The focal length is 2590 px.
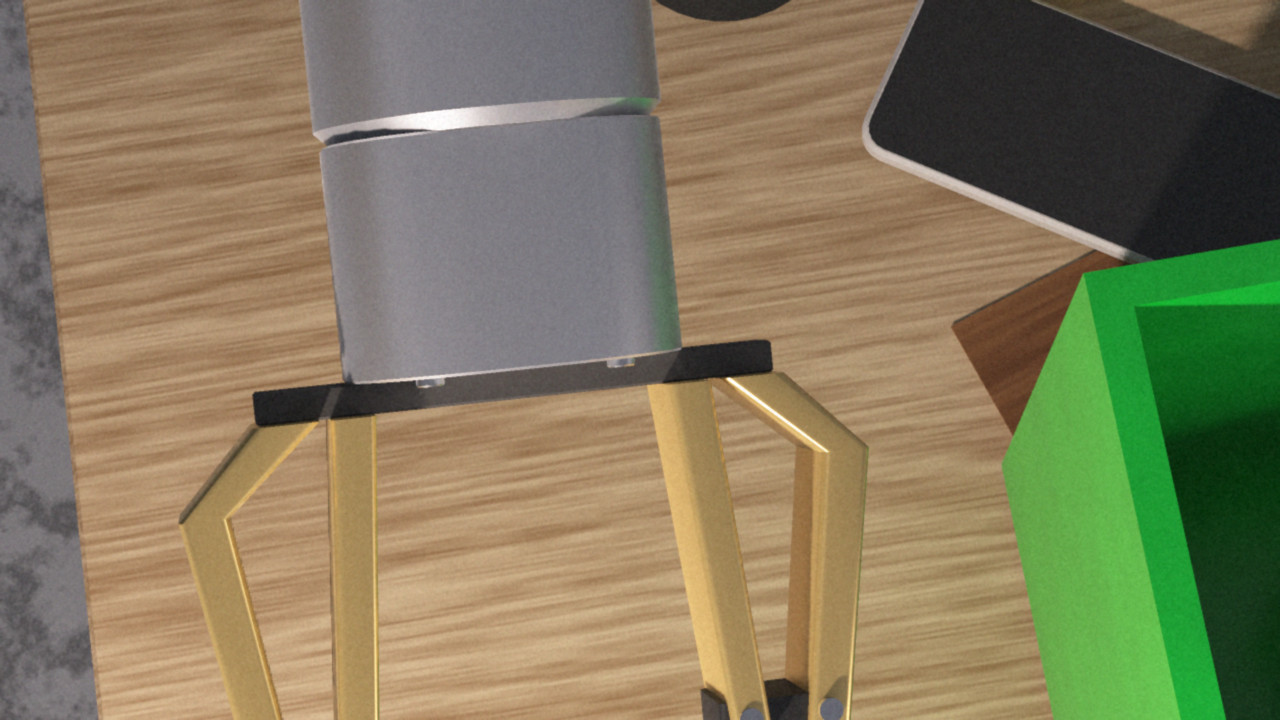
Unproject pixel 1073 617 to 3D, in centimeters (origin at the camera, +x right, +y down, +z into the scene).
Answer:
(12.3, 7.3, 73.1)

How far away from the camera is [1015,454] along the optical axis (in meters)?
0.79

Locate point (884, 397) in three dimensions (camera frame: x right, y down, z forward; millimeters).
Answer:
(79, 12, 841)

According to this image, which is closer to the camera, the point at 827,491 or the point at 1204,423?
the point at 827,491

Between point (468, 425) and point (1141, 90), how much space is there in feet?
0.81

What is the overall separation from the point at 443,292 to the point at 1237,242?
0.45 meters

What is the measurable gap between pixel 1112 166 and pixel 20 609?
96.7cm

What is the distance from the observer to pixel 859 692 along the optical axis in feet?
2.68

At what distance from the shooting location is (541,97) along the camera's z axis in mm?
444

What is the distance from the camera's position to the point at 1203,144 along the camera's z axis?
33.34 inches

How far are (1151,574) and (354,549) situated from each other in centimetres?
22.1

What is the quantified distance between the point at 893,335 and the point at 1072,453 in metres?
0.17

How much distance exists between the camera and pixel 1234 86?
2.793ft

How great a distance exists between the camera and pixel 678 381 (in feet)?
1.56

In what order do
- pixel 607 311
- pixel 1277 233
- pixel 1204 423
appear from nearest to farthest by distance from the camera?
pixel 607 311 → pixel 1204 423 → pixel 1277 233

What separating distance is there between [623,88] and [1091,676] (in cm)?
32.1

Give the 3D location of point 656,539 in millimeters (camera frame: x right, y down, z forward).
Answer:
(5, 58, 833)

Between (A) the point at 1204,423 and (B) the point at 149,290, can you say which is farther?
(B) the point at 149,290

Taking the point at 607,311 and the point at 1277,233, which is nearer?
the point at 607,311

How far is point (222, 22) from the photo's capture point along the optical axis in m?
0.88

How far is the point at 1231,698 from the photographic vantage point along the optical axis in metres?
0.81

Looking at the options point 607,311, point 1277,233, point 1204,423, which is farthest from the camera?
point 1277,233

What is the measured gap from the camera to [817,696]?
474mm
